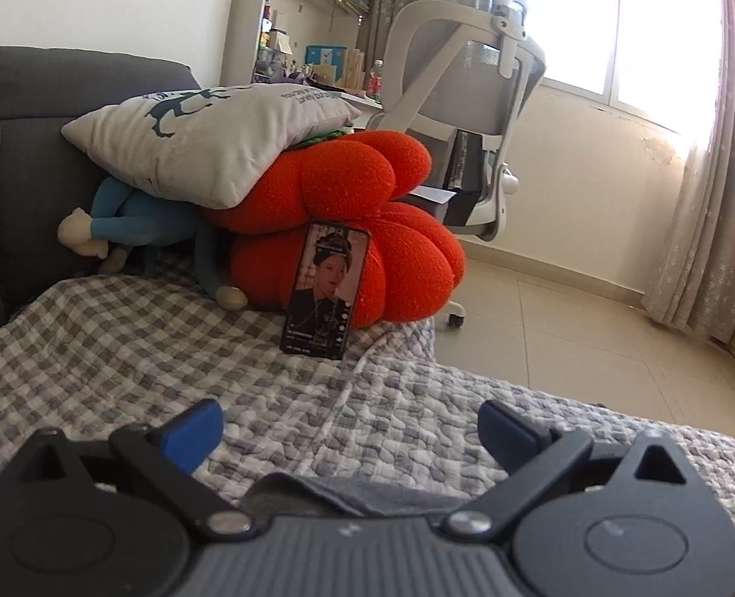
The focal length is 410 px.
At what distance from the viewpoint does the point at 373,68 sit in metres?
1.698

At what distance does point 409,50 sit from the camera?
83.0 centimetres

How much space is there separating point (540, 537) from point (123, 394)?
409mm

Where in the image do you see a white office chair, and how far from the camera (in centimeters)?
(475, 99), 93.7 centimeters

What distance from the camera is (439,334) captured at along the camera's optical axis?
4.580ft

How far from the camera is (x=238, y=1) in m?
1.060

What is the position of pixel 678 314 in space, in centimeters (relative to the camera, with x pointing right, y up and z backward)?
(167.9, -7.8, -175.0)

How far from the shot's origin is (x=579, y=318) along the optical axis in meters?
1.749

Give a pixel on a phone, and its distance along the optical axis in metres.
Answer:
(327, 290), 0.472 metres

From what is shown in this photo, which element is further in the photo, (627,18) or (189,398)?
(627,18)

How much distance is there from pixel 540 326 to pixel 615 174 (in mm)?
1054

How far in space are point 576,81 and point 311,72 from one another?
1388mm

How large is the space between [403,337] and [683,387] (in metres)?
1.468

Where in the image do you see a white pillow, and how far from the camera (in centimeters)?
(211, 139), 47.3 centimeters

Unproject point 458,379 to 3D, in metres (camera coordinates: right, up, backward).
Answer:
(0.106, -0.093, -0.460)

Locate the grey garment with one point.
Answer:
(348,496)

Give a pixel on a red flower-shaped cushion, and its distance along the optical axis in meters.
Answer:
[348, 180], 0.495 meters

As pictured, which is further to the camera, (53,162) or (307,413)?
(53,162)

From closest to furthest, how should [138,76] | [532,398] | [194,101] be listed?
[532,398] < [194,101] < [138,76]

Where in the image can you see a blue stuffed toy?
(139, 226)

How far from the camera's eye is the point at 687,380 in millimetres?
1356

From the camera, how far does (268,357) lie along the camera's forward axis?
45.1 cm

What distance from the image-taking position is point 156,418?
334 millimetres
